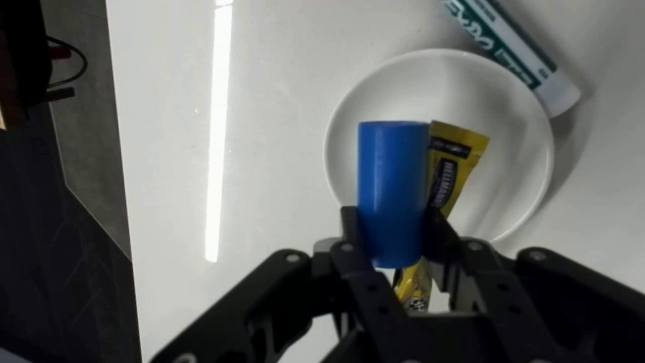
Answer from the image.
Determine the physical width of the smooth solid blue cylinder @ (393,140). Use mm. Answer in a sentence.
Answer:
The smooth solid blue cylinder @ (393,140) has a width of 28 millimetres.
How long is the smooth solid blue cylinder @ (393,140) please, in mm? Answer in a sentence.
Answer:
Measured end to end, the smooth solid blue cylinder @ (393,140) is approximately 61 millimetres.
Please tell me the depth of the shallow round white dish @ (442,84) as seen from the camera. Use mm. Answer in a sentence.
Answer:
The shallow round white dish @ (442,84) sits 193 millimetres from the camera.
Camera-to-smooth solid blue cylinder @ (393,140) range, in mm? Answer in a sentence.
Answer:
The camera sees the smooth solid blue cylinder @ (393,140) at a depth of 147 millimetres.
